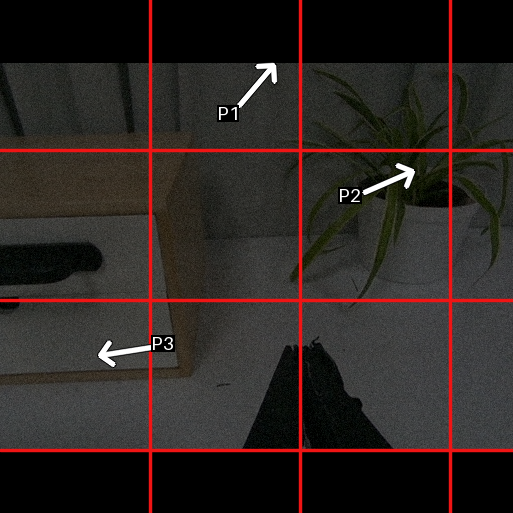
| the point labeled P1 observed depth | 56.5 cm |
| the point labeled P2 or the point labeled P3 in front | the point labeled P3 |
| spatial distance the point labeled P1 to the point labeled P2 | 24.4 cm |
